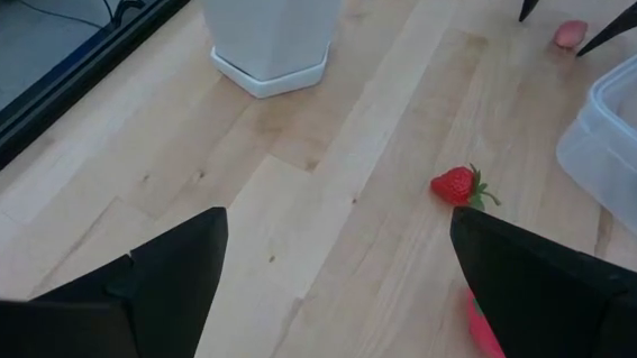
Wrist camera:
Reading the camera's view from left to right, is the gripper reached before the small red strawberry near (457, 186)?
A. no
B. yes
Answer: B
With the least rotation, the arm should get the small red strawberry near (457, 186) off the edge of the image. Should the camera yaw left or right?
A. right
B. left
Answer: B
